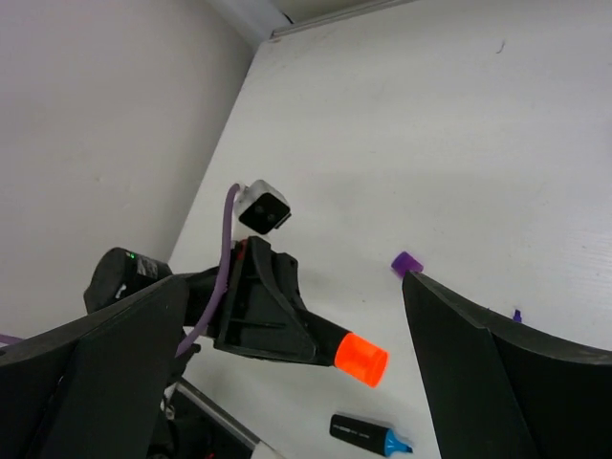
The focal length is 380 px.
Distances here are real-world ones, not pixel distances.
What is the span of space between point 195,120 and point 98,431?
81.7cm

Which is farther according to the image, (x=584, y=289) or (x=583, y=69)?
(x=583, y=69)

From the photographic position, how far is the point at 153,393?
4.59 inches

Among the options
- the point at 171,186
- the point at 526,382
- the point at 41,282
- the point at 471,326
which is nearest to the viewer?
the point at 526,382

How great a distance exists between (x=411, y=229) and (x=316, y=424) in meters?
0.262

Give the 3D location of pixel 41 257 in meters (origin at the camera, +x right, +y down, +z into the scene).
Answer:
(-0.459, 0.044, 0.645)

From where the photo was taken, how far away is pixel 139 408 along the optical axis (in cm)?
10.7

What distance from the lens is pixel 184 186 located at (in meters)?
0.826

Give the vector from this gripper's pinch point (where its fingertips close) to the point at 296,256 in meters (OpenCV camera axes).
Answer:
(-0.011, 0.017, 0.415)

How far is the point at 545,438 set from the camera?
6.3 cm

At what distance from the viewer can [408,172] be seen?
498 mm

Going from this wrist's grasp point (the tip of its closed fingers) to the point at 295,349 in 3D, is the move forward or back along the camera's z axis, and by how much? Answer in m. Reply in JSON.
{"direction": "forward", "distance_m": 0.130}

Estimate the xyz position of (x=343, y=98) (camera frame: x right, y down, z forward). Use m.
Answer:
(0.059, -0.219, 0.619)

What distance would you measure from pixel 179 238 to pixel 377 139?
1.479ft

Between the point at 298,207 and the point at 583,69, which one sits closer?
the point at 583,69

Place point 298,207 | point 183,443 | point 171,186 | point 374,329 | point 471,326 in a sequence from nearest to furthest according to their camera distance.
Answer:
point 471,326, point 374,329, point 183,443, point 298,207, point 171,186

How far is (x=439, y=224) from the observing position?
0.448 meters

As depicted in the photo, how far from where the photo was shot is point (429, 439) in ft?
1.233

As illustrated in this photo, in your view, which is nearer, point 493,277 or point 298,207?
point 493,277

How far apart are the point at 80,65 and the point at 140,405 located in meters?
0.729

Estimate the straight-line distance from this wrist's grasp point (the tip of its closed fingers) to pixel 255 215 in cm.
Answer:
21.7

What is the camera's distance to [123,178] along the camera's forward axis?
0.729 meters

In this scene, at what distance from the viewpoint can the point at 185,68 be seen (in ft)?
2.600

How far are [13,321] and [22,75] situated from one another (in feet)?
1.325

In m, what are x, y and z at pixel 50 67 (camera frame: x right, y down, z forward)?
(-0.427, -0.273, 0.619)

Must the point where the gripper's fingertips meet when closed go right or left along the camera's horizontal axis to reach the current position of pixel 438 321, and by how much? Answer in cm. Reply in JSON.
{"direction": "right", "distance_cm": 4.4}

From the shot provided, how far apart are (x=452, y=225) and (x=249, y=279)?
0.253m
